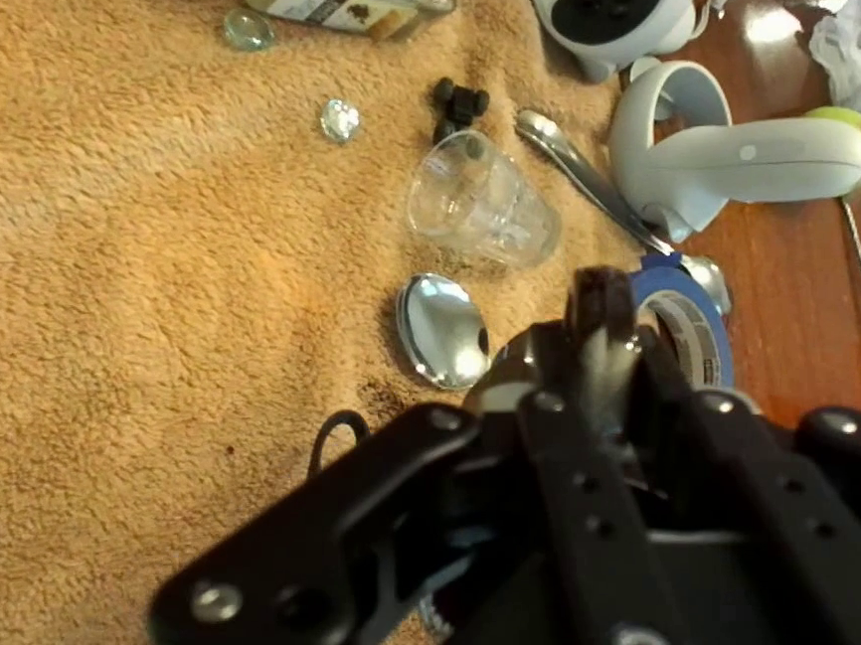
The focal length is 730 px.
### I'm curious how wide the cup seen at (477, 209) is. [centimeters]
4.8 cm

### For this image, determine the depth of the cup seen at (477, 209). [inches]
13.0 in

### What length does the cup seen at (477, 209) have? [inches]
2.8 in

